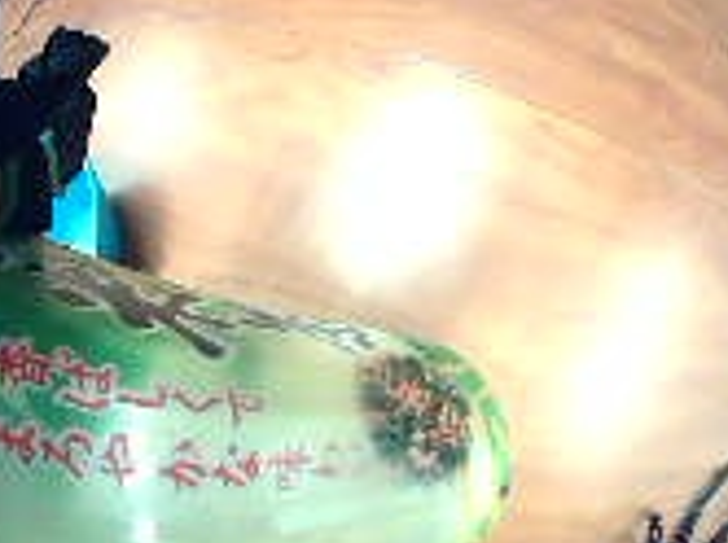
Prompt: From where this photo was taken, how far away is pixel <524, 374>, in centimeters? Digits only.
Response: 22.5

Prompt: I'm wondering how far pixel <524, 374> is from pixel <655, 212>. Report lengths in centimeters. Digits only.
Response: 19.2

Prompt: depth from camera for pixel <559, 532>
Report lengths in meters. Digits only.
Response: 0.219

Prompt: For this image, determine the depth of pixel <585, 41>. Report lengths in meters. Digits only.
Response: 0.230

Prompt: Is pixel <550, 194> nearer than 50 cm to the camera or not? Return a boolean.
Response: True

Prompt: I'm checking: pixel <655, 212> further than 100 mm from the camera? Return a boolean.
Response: True

